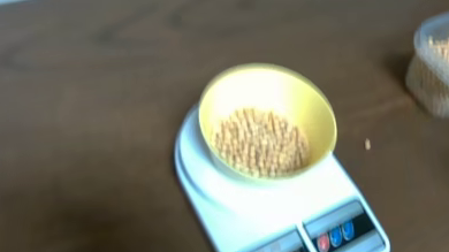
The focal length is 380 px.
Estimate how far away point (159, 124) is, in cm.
39.7
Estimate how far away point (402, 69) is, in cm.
51.0
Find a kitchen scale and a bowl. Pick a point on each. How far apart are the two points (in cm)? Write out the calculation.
Kitchen scale: pixel (295, 231), depth ≈ 33.8 cm
Bowl: pixel (253, 85), depth ≈ 34.8 cm
Offset across the image ≈ 13.9 cm
Depth offset = 34.8 − 33.8 = 1.0 cm
Total distance = √(offset across the image² + depth offset²) = √(13.9² + 1.0²) = 13.9 cm
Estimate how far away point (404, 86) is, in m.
0.493
